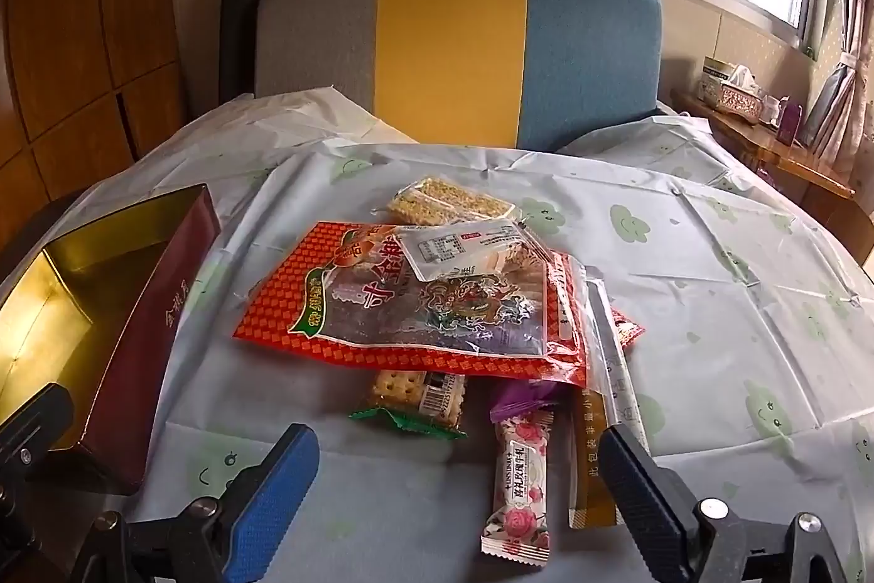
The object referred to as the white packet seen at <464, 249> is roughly 0.076 metres long.
